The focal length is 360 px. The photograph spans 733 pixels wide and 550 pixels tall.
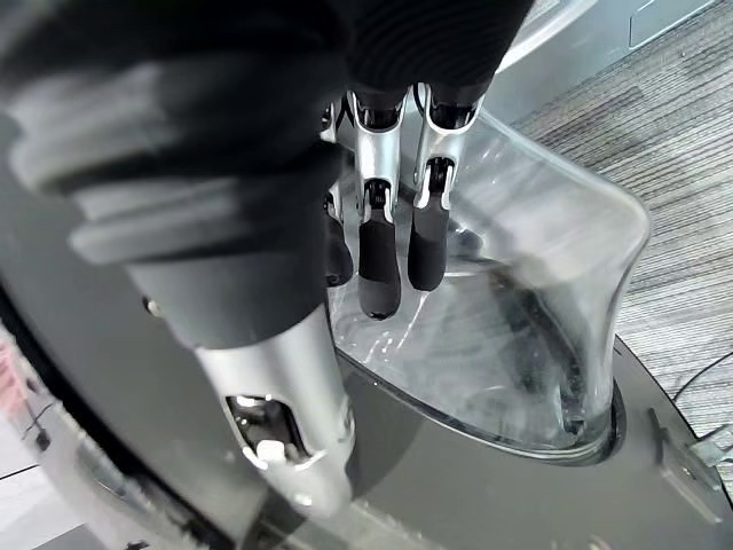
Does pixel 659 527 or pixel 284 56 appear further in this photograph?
pixel 659 527

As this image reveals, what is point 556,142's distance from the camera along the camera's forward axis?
1.669 feet

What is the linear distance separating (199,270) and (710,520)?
0.28 metres

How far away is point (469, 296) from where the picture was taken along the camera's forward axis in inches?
7.19

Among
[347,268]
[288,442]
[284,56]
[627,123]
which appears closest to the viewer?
[284,56]

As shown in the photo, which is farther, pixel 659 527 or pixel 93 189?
pixel 659 527

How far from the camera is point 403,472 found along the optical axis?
10.6 centimetres

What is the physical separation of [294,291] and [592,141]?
1.863ft

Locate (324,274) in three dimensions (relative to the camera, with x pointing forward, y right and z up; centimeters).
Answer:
(9.1, -0.6, 0.4)

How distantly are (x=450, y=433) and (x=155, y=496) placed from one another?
9.4 centimetres

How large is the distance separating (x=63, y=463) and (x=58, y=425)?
0.01 metres

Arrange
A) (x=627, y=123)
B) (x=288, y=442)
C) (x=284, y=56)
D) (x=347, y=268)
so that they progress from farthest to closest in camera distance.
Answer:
(x=627, y=123) → (x=347, y=268) → (x=288, y=442) → (x=284, y=56)

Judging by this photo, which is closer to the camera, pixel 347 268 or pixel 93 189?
pixel 93 189

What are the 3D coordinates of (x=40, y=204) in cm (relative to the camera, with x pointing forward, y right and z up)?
(7.5, -6.4, 1.8)

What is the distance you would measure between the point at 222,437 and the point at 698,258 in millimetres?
585

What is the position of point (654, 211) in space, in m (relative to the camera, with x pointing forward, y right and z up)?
(0.459, 0.388, 0.101)

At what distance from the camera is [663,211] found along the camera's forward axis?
454 millimetres

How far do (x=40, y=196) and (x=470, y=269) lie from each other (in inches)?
6.82

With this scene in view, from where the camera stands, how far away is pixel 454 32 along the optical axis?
6.7cm

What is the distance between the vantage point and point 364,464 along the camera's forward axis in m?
0.10

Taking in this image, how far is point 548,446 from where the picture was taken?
16.8 cm

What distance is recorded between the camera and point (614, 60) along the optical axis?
0.41 m

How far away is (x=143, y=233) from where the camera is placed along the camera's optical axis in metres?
0.06
